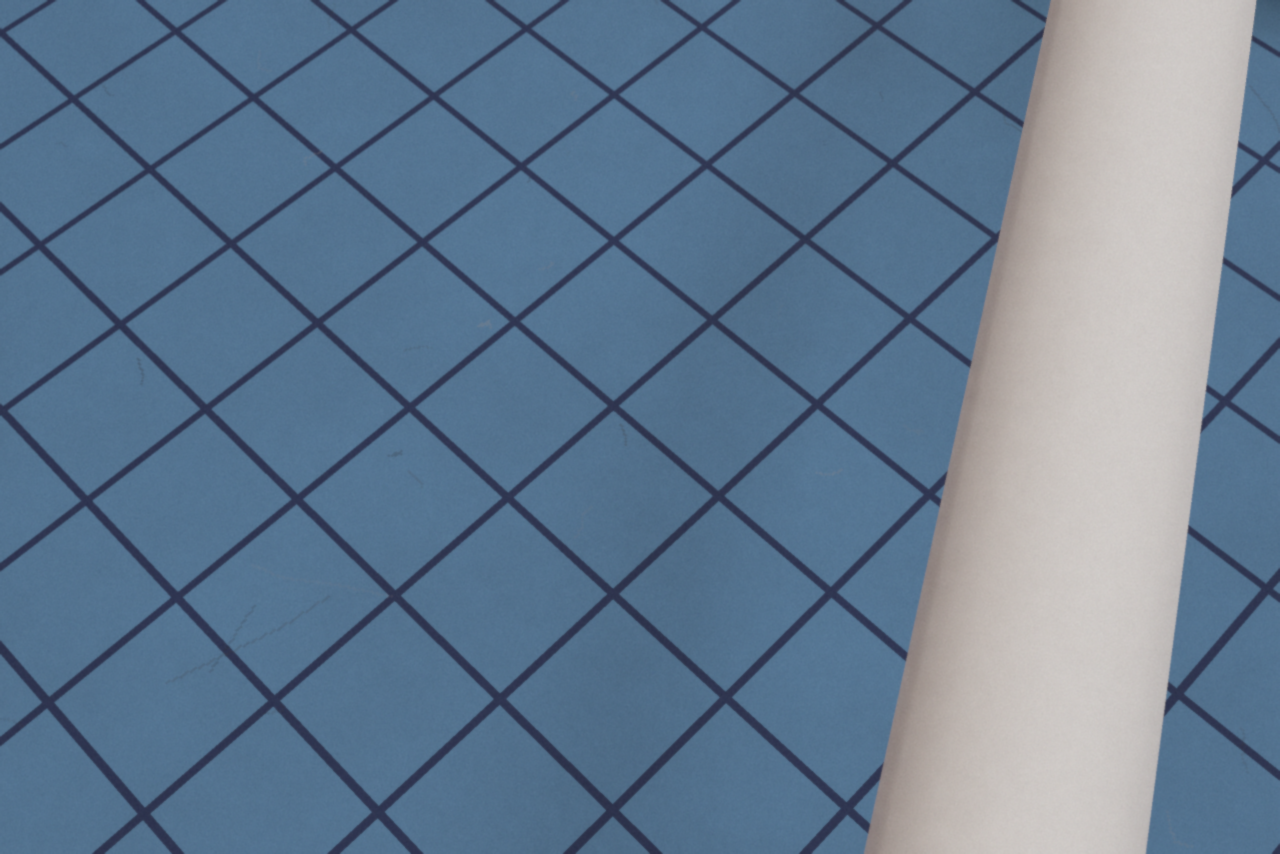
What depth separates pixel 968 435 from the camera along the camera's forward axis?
0.113 meters

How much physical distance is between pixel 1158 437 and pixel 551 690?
0.754 feet

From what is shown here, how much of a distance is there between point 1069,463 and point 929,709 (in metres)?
0.020

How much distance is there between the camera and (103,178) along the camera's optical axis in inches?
15.45

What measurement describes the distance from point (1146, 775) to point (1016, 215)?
1.81 inches

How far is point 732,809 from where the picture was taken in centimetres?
31.2

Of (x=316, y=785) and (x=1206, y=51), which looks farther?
(x=316, y=785)

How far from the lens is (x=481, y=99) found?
0.405 m

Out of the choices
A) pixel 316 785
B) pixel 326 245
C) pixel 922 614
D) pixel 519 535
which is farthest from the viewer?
pixel 326 245

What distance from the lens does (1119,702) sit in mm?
99

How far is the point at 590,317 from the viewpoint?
1.217ft

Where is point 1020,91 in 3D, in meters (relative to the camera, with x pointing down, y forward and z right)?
(-0.088, 0.406, 0.100)

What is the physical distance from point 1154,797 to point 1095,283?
0.228 meters

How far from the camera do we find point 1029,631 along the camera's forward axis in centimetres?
10.0

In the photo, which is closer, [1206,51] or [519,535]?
[1206,51]

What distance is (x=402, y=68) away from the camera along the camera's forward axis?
0.410m

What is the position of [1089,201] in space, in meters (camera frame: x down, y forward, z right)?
(-0.017, 0.118, 0.034)

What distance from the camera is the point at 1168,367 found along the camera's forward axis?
0.364 ft

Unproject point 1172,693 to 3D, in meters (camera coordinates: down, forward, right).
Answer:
(0.056, 0.324, 0.112)

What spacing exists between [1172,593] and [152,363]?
302 mm

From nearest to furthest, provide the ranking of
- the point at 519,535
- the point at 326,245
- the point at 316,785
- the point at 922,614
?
the point at 922,614 < the point at 316,785 < the point at 519,535 < the point at 326,245
